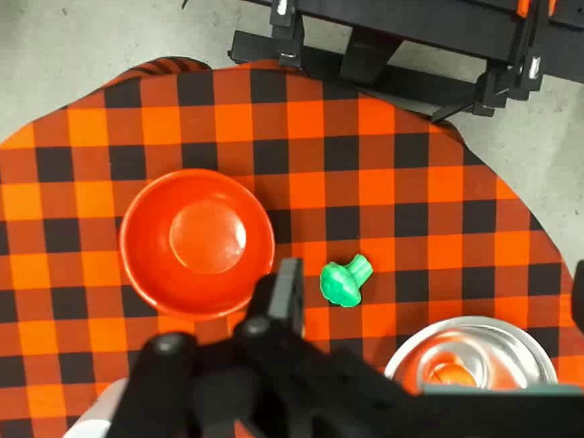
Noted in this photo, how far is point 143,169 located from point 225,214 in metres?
0.11

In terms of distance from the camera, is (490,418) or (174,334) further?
(174,334)

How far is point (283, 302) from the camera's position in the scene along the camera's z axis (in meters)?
0.13

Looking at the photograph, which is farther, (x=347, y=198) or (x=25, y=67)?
(x=25, y=67)

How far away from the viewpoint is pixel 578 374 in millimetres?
574

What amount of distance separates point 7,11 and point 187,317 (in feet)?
3.46

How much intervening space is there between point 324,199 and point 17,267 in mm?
368

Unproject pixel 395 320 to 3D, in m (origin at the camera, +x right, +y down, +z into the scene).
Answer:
(0.125, 0.123, 0.583)

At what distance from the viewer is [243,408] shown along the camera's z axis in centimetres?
11.6

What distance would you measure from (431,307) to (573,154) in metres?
0.91

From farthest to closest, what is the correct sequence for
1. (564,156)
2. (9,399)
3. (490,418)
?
(564,156)
(9,399)
(490,418)

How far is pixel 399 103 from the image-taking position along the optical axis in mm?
1190

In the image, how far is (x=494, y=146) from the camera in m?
1.24

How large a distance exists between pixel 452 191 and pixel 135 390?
51.5 cm

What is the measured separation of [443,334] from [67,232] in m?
0.45

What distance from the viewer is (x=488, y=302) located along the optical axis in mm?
572

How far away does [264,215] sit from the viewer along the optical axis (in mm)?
531

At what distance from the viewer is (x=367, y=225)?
1.878 feet

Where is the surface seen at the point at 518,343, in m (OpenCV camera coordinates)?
(0.251, 0.139, 0.523)

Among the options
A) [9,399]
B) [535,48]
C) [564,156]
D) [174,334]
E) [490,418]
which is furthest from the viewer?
[564,156]

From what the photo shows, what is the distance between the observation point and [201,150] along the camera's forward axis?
0.58 meters

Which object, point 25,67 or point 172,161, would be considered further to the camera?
point 25,67

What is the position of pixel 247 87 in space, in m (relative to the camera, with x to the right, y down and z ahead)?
(-0.050, -0.150, 0.566)
